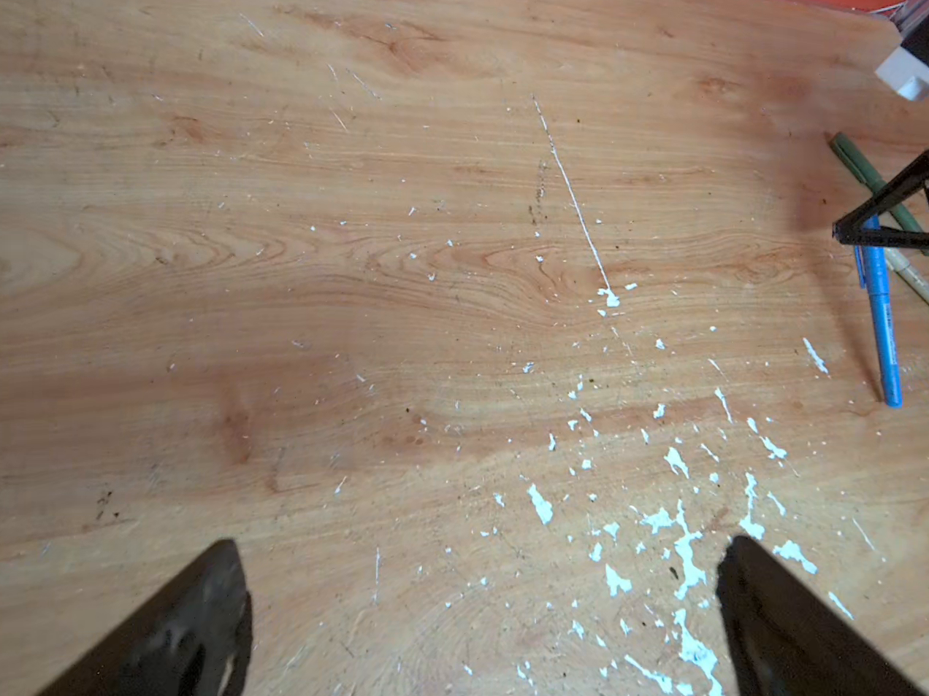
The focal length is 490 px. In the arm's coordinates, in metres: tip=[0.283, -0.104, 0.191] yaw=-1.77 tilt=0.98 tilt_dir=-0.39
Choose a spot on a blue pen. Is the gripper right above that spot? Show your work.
Blue pen: at (871, 255)
Spot straight below the gripper: (379, 565)
Offset right in the image ≈ 0.350 m
Offset up in the image ≈ 0.191 m
Image right, in the arm's axes = (cos(yaw), sin(yaw)) = (cos(-1.77), sin(-1.77)) = (-0.198, -0.980)
Image up, in the arm's axes = (-sin(yaw), cos(yaw)) = (0.980, -0.198)
Move = offset right * image right + offset up * image up = 0.350 * (-0.198, -0.980) + 0.191 * (0.980, -0.198) = (0.118, -0.381) m
New position = tip + move = (0.283, -0.104) + (0.118, -0.381) = (0.401, -0.485) m
Distance to move = sqrt(0.118^2 + (-0.381)^2) = 0.399 m
Lined up (within 0.02 m)? 0.399 >= 0.02, so no
